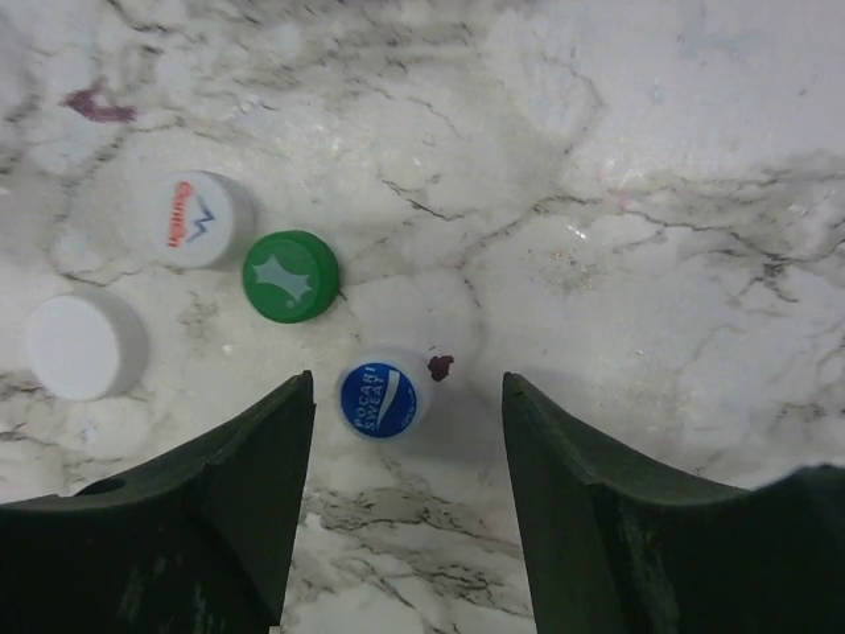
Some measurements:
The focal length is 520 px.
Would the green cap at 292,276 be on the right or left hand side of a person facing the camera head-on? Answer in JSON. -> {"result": "right"}
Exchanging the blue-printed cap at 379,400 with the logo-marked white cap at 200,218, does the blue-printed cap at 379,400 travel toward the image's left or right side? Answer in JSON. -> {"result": "left"}
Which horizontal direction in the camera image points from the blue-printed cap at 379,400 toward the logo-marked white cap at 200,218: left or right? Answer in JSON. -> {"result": "left"}
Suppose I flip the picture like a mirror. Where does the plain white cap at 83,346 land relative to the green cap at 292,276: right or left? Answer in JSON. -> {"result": "right"}
